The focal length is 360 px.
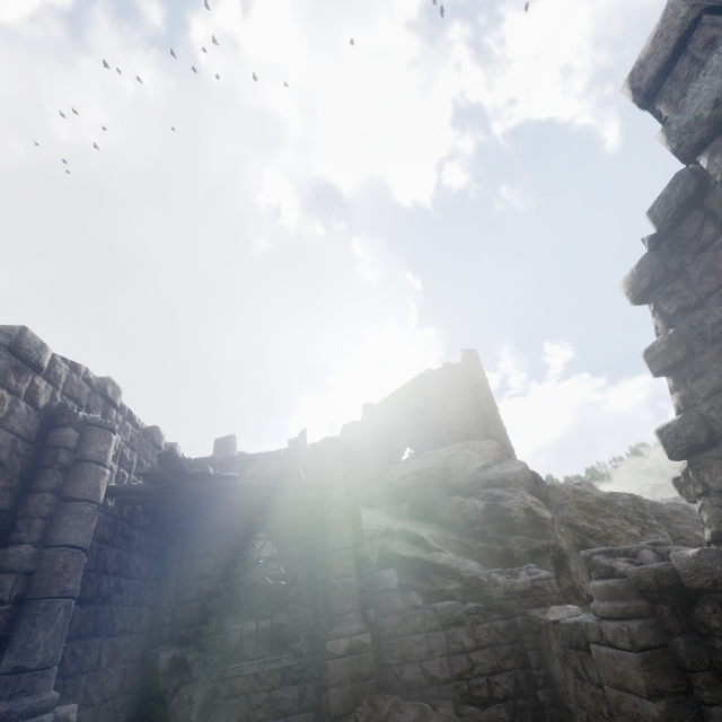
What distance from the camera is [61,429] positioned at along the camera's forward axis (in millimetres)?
5617

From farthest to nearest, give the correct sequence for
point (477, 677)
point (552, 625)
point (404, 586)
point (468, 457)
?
point (468, 457), point (404, 586), point (477, 677), point (552, 625)

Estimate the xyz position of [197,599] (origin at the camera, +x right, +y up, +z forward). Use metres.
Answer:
(-3.98, -5.82, 8.80)

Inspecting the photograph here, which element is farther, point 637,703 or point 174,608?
point 174,608

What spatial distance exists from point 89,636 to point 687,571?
917 centimetres

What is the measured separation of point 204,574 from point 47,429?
5.65 metres

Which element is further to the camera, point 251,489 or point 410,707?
point 410,707

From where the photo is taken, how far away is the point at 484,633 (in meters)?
8.76

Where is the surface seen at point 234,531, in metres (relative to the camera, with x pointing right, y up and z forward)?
(-3.41, -4.59, 9.70)

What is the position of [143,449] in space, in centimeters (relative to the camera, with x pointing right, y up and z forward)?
(-510, -208, 848)

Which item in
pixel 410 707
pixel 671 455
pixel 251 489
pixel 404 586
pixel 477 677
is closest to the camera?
pixel 671 455

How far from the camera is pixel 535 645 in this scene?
845 centimetres

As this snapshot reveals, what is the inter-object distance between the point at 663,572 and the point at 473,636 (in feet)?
18.2

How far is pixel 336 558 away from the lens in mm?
9008

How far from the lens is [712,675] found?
4.36m

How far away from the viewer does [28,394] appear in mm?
5262

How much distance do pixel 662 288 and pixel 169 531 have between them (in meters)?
11.4

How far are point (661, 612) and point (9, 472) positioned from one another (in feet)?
29.0

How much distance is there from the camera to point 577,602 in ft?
42.4

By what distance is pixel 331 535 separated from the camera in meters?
9.34

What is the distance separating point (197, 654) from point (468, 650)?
6258mm

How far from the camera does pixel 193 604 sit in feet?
28.7
